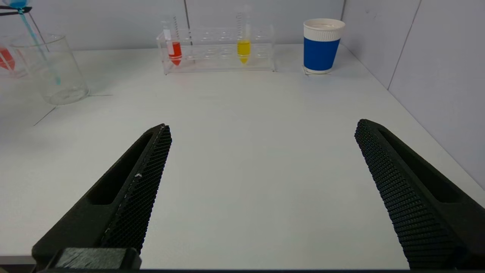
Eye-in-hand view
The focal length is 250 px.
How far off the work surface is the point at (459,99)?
~0.061 m.

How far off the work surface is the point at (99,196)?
~0.151 m.

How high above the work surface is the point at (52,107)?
~0.000 m.

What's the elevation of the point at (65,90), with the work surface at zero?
~0.024 m.

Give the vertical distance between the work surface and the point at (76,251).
~0.156 m.

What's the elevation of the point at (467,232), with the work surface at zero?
~0.153 m.

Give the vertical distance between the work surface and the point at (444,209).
~0.152 m.

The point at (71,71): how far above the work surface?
~0.051 m.

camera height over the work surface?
~0.213 m.

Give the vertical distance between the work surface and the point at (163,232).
~0.000 m.

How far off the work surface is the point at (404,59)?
~0.061 m.

